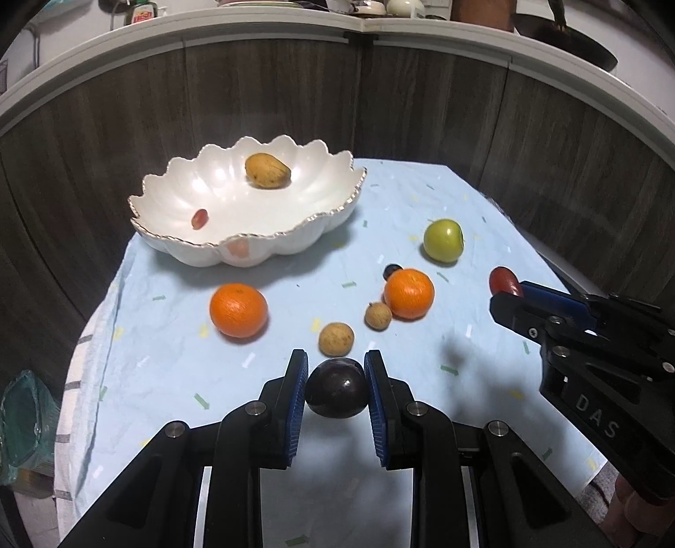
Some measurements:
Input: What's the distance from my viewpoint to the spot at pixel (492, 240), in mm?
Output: That's 329 millimetres.
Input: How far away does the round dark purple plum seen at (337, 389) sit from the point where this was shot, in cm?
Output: Maybe 10 centimetres.
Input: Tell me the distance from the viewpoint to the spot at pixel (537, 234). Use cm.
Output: Around 44 centimetres.
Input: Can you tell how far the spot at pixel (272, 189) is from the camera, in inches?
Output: 15 inches from the camera.
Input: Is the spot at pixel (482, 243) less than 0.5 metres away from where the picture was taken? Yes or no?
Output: yes
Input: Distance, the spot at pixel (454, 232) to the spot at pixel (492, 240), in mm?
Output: I get 108 millimetres.
